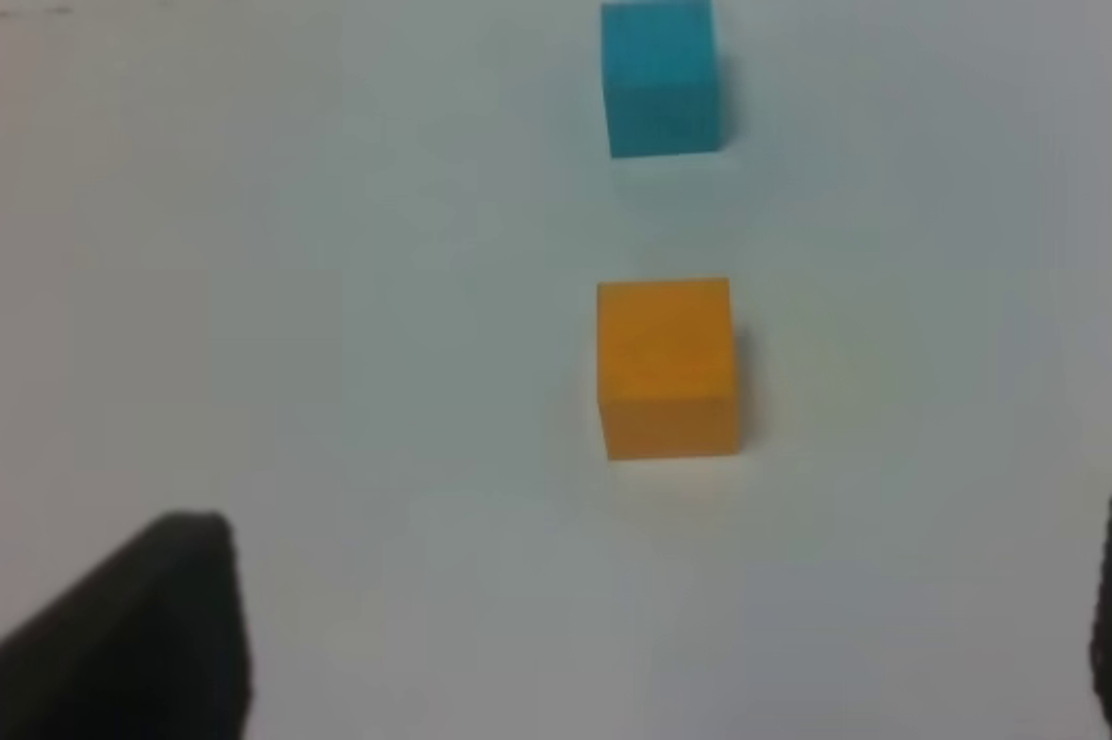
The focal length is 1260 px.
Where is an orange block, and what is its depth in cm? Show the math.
Pixel: (669, 368)
Edge pixels: (664, 279), (671, 456)
Apparent span = √((671 - 664)² + (456 - 279)²) = 177 px
Real span ≈ 5.3 cm
Distance from the camera = focal length × real span / apparent span = 1260 × 5.3 / 177 = 37.7 cm
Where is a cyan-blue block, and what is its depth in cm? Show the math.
Pixel: (661, 74)
Edge pixels: (657, 1), (668, 154)
Apparent span = √((668 - 657)² + (154 - 1)²) = 153 px
Real span ≈ 5.5 cm
Distance from the camera = focal length × real span / apparent span = 1260 × 5.5 / 153 = 45.3 cm
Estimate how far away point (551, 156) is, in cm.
46.4
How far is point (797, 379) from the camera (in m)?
0.40
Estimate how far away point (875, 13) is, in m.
0.50
